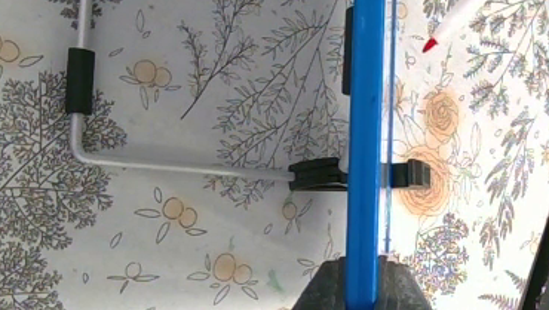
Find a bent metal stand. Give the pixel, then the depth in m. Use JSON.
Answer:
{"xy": [88, 14], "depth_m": 0.281}

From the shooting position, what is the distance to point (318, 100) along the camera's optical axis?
0.331 metres

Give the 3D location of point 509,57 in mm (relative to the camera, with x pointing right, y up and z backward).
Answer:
(152, 64, -399)

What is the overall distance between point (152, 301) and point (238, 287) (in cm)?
4.0

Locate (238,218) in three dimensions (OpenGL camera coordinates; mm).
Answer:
(-16, -31, -308)

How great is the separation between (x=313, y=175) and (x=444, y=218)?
0.327 feet

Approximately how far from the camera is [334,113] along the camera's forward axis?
335mm

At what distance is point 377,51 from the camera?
0.376ft

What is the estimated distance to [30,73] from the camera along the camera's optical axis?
0.273m

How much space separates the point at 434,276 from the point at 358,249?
268 mm

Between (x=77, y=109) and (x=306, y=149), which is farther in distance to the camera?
(x=306, y=149)

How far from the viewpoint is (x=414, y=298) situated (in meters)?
0.110

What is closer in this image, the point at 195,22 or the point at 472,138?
the point at 195,22

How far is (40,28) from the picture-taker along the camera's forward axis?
27.6 cm

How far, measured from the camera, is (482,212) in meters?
0.381

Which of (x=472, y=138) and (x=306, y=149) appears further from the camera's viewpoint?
(x=472, y=138)

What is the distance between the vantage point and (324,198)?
330 millimetres
